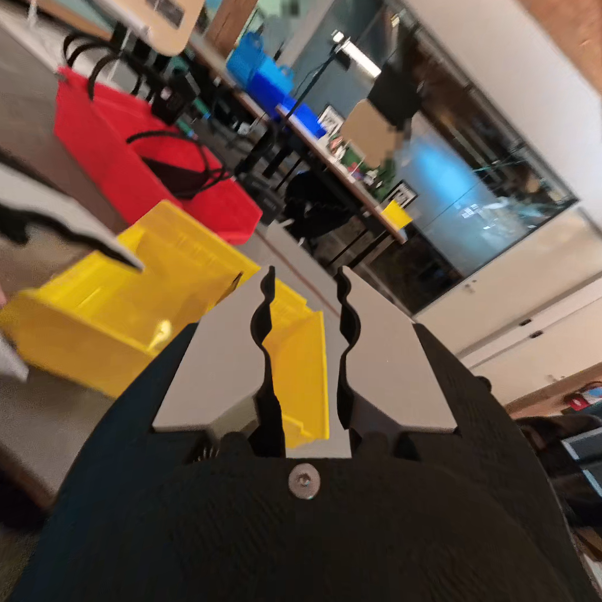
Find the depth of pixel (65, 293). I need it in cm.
Approximately 23.8 cm
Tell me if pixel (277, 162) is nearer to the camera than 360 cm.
Yep
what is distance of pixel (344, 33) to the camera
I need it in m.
Approximately 3.313 m
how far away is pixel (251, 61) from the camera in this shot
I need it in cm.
Approximately 191.9 cm
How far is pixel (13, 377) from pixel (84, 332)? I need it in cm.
Approximately 9.3 cm
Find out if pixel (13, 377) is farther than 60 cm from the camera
Nope
